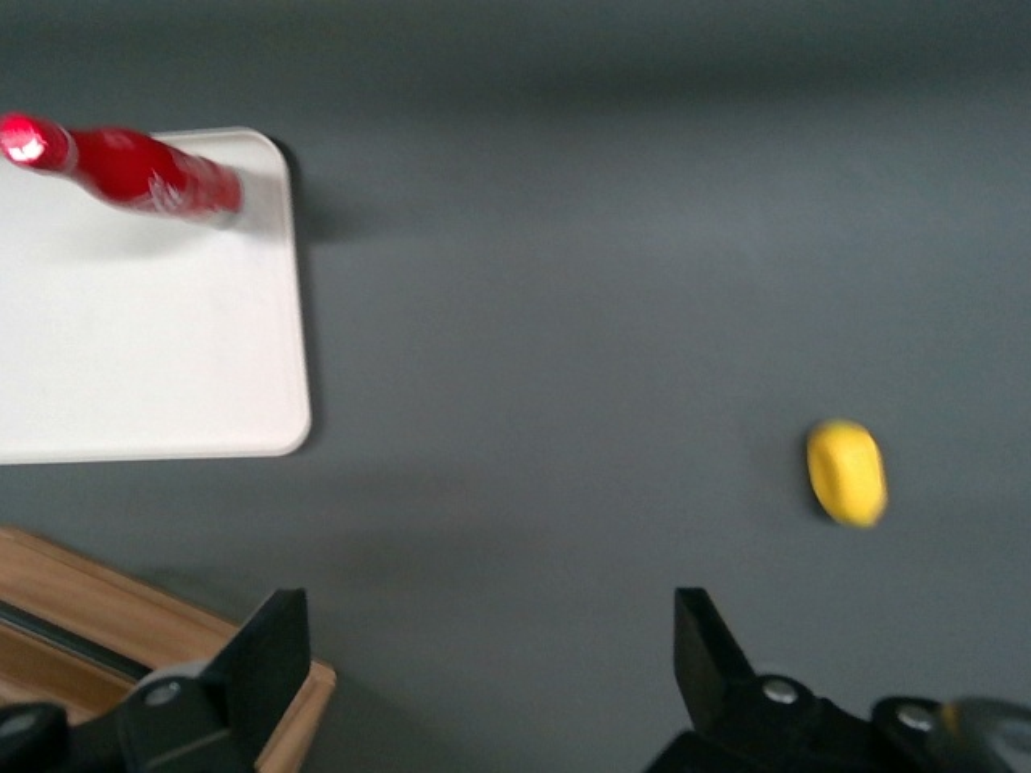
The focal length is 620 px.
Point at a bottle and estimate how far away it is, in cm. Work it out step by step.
Location: (137, 169)
Opposite edges: (109, 203), (130, 131)
Span in the image = sqrt((130 - 109)^2 + (203 - 131)^2) = 75 px
Physical span: about 4.7 cm
Depth = focal length * physical span / span in the image = 620 * 4.7 / 75 = 38.9 cm
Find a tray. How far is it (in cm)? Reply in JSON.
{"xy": [147, 345], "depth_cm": 51.8}
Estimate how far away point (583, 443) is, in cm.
51.7
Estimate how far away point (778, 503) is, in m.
0.519
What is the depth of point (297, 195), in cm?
49.9
